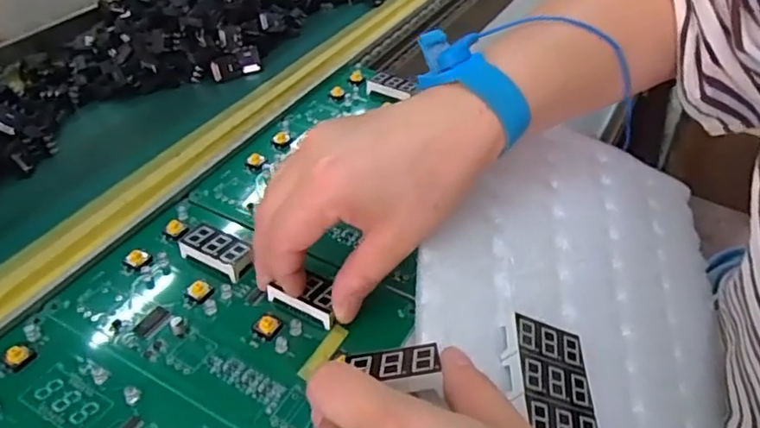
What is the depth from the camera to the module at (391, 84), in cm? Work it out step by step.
Opposite edges: (366, 80), (415, 92)
Physical size parallel to the image plane ≈ 4.0 cm
Size in the image = √((415 − 366)² + (92 − 80)²) = 50 px
Focal length ≈ 590 px
Depth = focal length × physical size / size in the image = 590 × 4.0 / 50 = 47.2 cm
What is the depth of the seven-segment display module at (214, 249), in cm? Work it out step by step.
Opposite edges: (184, 234), (247, 266)
Physical size parallel to the image plane ≈ 3.9 cm
Size in the image = √((247 − 184)² + (266 − 234)²) = 71 px
Depth = focal length × physical size / size in the image = 590 × 3.9 / 71 = 32.4 cm
